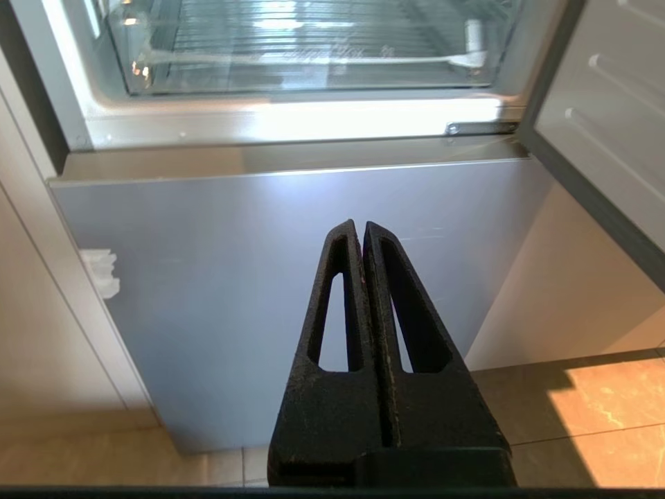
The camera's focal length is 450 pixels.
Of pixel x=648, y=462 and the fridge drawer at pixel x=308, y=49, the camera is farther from pixel x=648, y=462.
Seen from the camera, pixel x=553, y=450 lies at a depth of 104.7 centimetres.
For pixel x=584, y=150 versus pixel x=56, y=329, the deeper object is pixel x=56, y=329.
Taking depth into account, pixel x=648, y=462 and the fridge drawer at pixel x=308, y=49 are 116.4 centimetres apart.
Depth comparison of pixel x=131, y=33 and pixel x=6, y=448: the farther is pixel x=6, y=448.
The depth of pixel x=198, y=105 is 51.9 centimetres.
